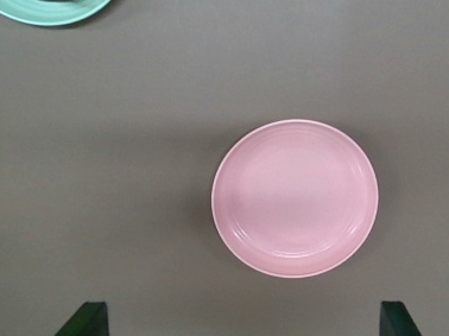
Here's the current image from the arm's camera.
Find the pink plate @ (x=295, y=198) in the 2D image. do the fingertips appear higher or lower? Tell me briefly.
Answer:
The fingertips are lower in the 2D image.
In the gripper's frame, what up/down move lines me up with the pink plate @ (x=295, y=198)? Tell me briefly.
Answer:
Move the gripper 0.048 m down.
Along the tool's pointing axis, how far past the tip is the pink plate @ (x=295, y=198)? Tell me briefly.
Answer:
Roughly 0.401 m ahead of the tips.
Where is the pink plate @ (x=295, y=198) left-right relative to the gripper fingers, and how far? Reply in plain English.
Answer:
0.035 m to the right to line up with the pink plate @ (x=295, y=198).
